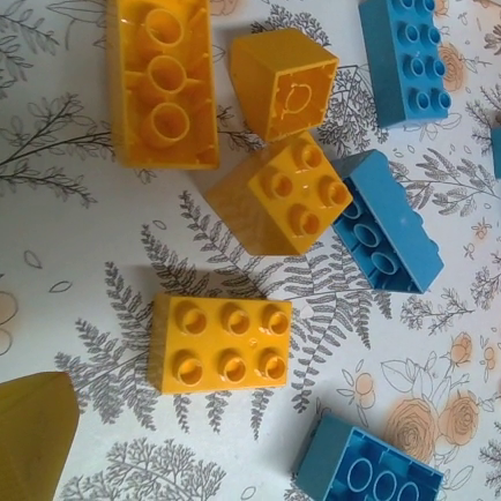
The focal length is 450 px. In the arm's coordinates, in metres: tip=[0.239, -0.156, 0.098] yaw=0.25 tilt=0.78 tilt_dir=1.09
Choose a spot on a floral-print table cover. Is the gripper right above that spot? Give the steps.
Floral-print table cover: pixel (49, 244)
Spot straight below the gripper: (187, 347)
Gap right in the image ≈ -0.041 m
Gap up in the image ≈ 0.035 m
Image right, in the arm's axes = (cos(yaw), sin(yaw)) = (cos(0.25), sin(0.25)) = (0.969, 0.247)
Image up, in the arm's axes = (-sin(yaw), cos(yaw)) = (-0.247, 0.969)
Move = gap right * image right + gap up * image up = -0.041 * (0.969, 0.247) + 0.035 * (-0.247, 0.969) = (-0.048, 0.024) m
Goal = tip + move = (0.239, -0.156) + (-0.048, 0.024) = (0.191, -0.132) m
Distance to move = sqrt((-0.048)^2 + 0.024^2) = 0.054 m
Lined up (within 0.02 m)? 0.054 >= 0.02, so no
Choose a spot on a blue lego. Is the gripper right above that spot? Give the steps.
Blue lego: pixel (399, 34)
Spot straight below the gripper: (187, 347)
Gap right in the image ≈ 0.101 m
Gap up in the image ≈ 0.135 m
Image right, in the arm's axes = (cos(yaw), sin(yaw)) = (cos(0.25), sin(0.25)) = (0.969, 0.247)
Image up, in the arm's axes = (-sin(yaw), cos(yaw)) = (-0.247, 0.969)
Move = gap right * image right + gap up * image up = 0.101 * (0.969, 0.247) + 0.135 * (-0.247, 0.969) = (0.065, 0.156) m
Goal = tip + move = (0.239, -0.156) + (0.065, 0.156) = (0.304, 0.000) m
Distance to move = sqrt(0.065^2 + 0.156^2) = 0.169 m
Lined up (within 0.02 m)? 0.169 >= 0.02, so no
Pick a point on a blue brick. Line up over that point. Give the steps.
Blue brick: pixel (346, 463)
Spot straight below the gripper: (187, 347)
Gap right in the image ≈ 0.068 m
Gap up in the image ≈ -0.053 m
Image right, in the arm's axes = (cos(yaw), sin(yaw)) = (cos(0.25), sin(0.25)) = (0.969, 0.247)
Image up, in the arm's axes = (-sin(yaw), cos(yaw)) = (-0.247, 0.969)
Move = gap right * image right + gap up * image up = 0.068 * (0.969, 0.247) + (-0.053) * (-0.247, 0.969) = (0.079, -0.035) m
Goal = tip + move = (0.239, -0.156) + (0.079, -0.035) = (0.318, -0.191) m
Distance to move = sqrt(0.079^2 + (-0.035)^2) = 0.086 m
Lined up before moving (within 0.02 m)? 0.086 >= 0.02, so no
